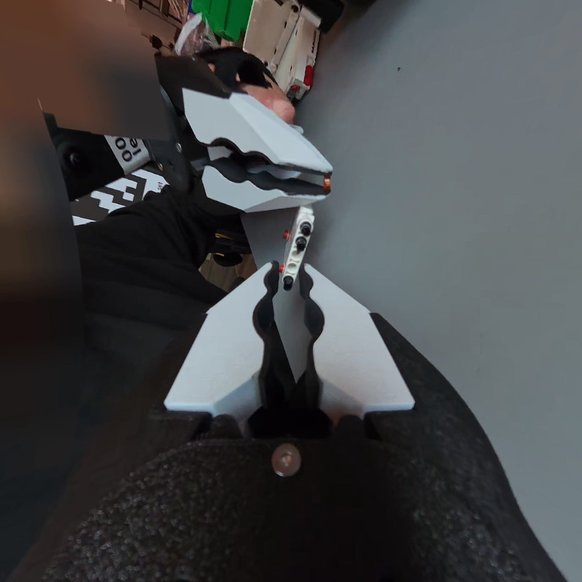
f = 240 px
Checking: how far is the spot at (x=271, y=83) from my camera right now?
18.6 centimetres.
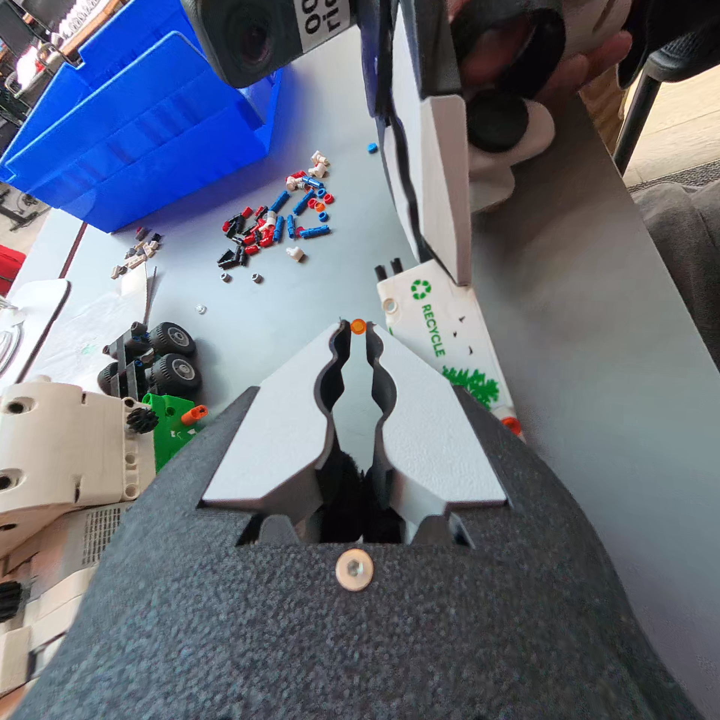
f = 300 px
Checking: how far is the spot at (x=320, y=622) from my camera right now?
4.4 centimetres.
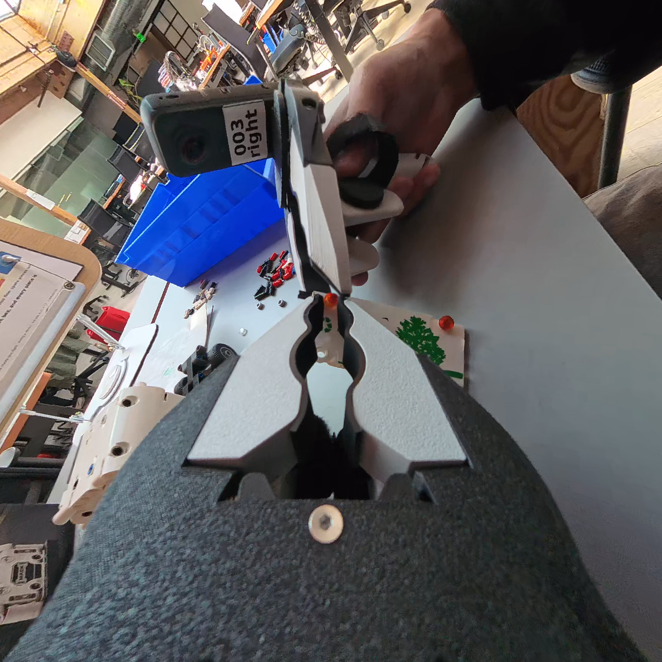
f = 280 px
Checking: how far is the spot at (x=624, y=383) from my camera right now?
11.3 centimetres.
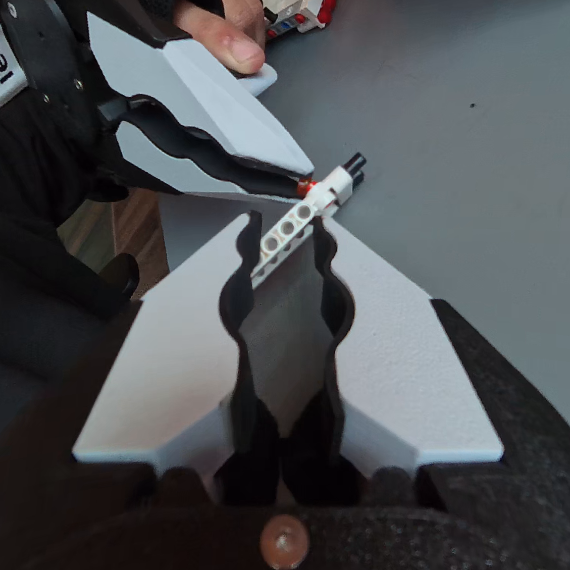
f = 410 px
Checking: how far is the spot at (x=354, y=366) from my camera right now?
7.9 centimetres.
